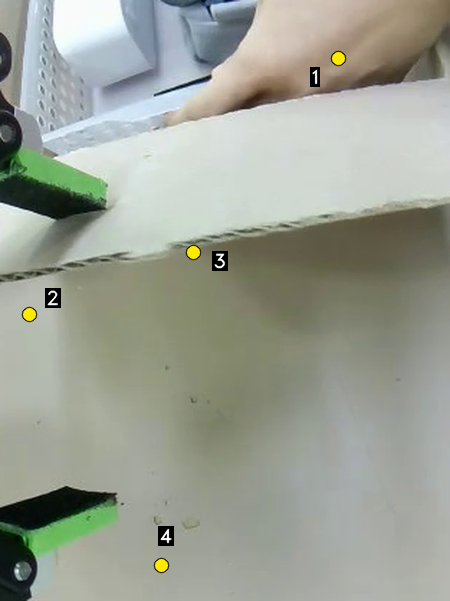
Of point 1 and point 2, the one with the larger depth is point 2.
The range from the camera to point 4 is 299 mm.
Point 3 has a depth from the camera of 326 mm.
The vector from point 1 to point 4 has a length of 301 mm.
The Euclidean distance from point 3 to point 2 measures 127 mm.
